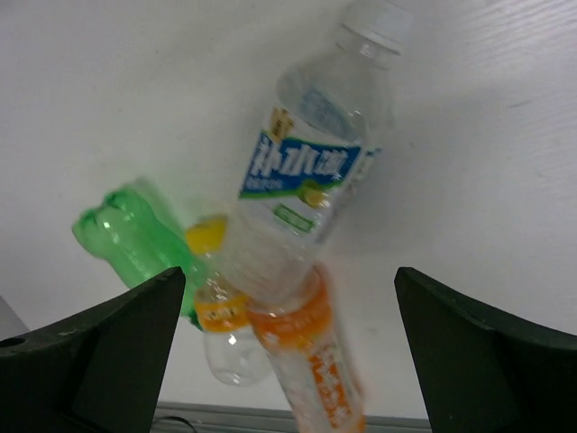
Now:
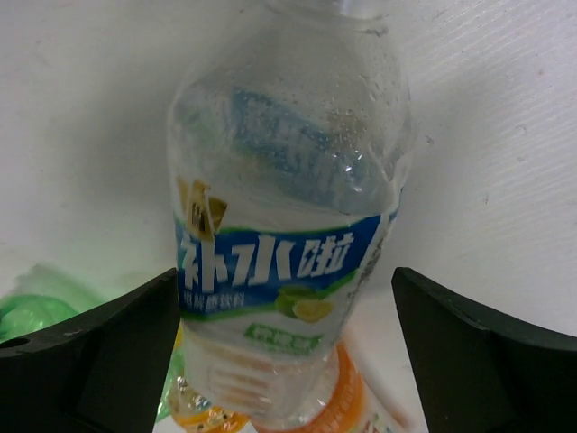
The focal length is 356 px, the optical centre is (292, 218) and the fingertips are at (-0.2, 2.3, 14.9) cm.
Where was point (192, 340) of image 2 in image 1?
[239, 215]
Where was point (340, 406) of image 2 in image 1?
[310, 314]
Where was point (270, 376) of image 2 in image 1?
[276, 253]
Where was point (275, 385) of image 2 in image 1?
[276, 263]
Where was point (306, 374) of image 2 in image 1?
[298, 259]
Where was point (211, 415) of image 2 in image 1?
[222, 308]
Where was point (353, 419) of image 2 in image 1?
[318, 328]
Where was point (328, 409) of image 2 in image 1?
[302, 311]
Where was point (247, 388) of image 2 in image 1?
[258, 265]
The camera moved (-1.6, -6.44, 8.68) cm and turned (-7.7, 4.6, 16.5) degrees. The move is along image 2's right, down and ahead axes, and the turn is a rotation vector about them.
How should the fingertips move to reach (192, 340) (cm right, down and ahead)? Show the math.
Same point in image 1: (239, 215)
Lens distortion: small
Corrected for the turn = (239, 215) rotated by (7.7, -4.6, -16.5) degrees = (204, 187)
Parallax in y = 187 - 340 = -153 px
Pixels from centre = 187 - 218 = -31 px
Depth = (focal length · move down - pixels from centre · move ahead) / parallax = (356 · (-6.44) - (-31) · 8.68) / (-153) = (-2292.64 - (-269.08)) / (-153) = -2023.56 / (-153) = 13.2 cm
Right of the camera = (x - centre x) · depth / focal length = (192 - 292) · 13.2 / 356 = -3.7 cm
Down from the camera = (y - centre y) · depth / focal length = (340 - 218) · 13.2 / 356 = 4.5 cm
Offset = (right, down, depth) - fingertips = (-3.7, 4.5, 13.2) - (-0.2, 2.3, 14.9) = (-3.5, 2.2, -1.7) cm
Between the fingers? maybe
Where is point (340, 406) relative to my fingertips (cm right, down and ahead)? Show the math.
Same point in image 1: (310, 314)
Lens distortion: small
Corrected for the turn = (310, 314) rotated by (7.7, -4.6, -16.5) degrees = (301, 260)
Parallax in y = 260 - 406 = -146 px
Pixels from centre = 260 - 218 = 42 px
Depth = (focal length · move down - pixels from centre · move ahead) / parallax = (356 · (-6.44) - 42 · 8.68) / (-146) = (-2292.64 - 364.56) / (-146) = -2657.2 / (-146) = 18.2 cm
Right of the camera = (x - centre x) · depth / focal length = (340 - 292) · 18.2 / 356 = 2.5 cm
Down from the camera = (y - centre y) · depth / focal length = (406 - 218) · 18.2 / 356 = 9.6 cm
Offset = (right, down, depth) - fingertips = (2.5, 9.6, 18.2) - (-0.2, 2.3, 14.9) = (2.7, 7.3, 3.3) cm
Between the fingers? no
